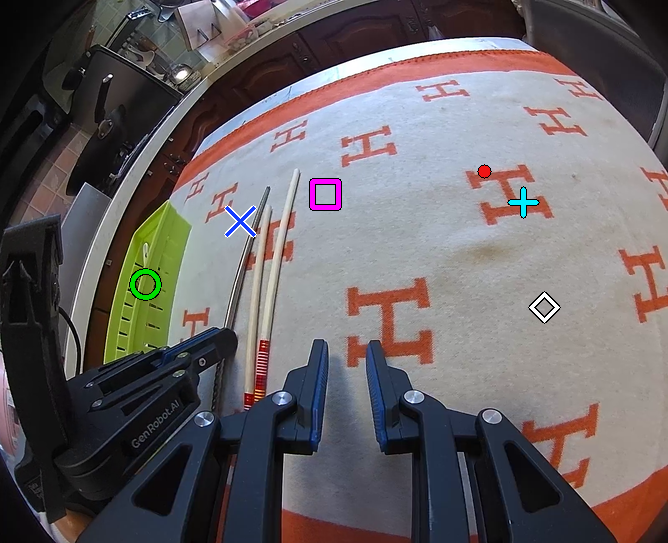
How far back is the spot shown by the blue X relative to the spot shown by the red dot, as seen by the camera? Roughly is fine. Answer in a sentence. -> Taking the spot shown by the red dot as the reference, the spot shown by the blue X is farther away by 0.09 meters.
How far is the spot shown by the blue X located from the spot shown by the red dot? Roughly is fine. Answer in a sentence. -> Going straight from the spot shown by the blue X to the spot shown by the red dot covers 0.21 meters.
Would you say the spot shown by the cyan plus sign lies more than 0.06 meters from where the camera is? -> Yes.
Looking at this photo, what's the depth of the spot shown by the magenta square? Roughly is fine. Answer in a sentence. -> Seen from the camera, the spot shown by the magenta square lies at a depth of 0.19 meters.
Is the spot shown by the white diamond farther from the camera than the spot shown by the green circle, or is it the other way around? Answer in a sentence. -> Given the spot shown by the white diamond and the spot shown by the green circle, the farther one from the lens is the spot shown by the green circle.
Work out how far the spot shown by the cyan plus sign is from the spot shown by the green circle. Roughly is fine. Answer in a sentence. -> In the real scene, the spot shown by the cyan plus sign and the spot shown by the green circle are separated by 0.32 meters, point to point.
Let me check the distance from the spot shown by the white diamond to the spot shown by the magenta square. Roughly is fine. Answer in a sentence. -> As the crow flies, the spot shown by the white diamond to the spot shown by the magenta square is 0.17 meters.
